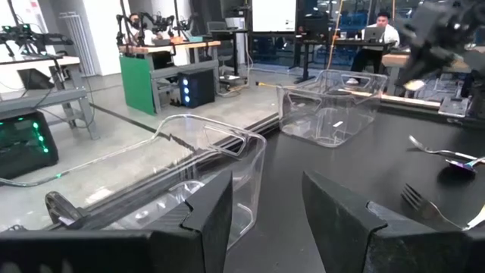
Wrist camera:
Which way is the fork located at column 421, row 205 from the fingertips, left or right, and how far?

222 mm right.

Would moving the gripper 82 mm in its pointing direction leave it still before the fork located at column 421, row 205? Yes or no?

Yes.

How far is the fork located at column 421, row 205 from the tool's pointing line, up or down, in the wrist camera image?

135 mm down.

